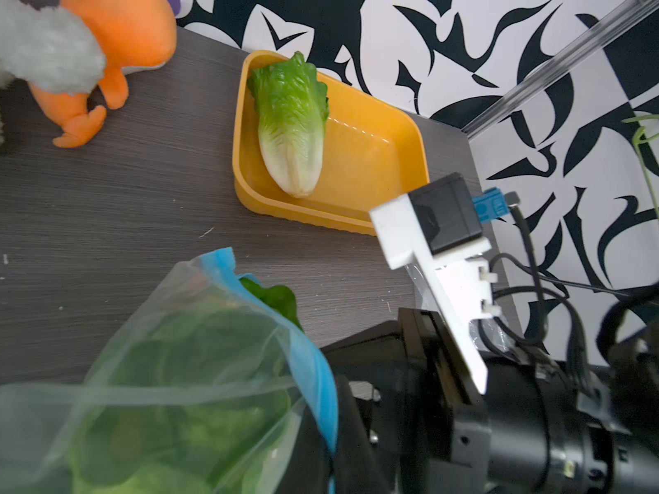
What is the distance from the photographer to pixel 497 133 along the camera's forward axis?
74.7 cm

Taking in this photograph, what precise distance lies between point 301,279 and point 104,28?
1.192ft

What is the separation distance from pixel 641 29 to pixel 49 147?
0.973 m

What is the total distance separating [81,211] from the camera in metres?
0.306

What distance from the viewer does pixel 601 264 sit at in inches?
22.46

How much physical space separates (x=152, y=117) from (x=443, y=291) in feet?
1.404

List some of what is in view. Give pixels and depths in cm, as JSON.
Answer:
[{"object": "yellow tray", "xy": [376, 153], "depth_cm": 55.8}]

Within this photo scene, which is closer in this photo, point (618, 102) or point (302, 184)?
point (302, 184)

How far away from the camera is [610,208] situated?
557 millimetres

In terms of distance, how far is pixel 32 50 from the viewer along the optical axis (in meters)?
0.231

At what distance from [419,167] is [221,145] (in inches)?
13.67

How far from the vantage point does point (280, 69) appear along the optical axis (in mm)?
355

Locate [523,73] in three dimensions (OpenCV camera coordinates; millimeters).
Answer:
(468, -394, 660)

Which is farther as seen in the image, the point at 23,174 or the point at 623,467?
the point at 23,174

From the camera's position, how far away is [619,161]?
0.544 m

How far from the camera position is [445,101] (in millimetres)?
712

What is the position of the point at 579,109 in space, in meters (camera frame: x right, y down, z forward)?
(0.542, -0.281, 0.595)

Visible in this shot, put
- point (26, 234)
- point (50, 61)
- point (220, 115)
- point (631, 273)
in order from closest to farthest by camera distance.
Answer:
point (50, 61), point (26, 234), point (220, 115), point (631, 273)
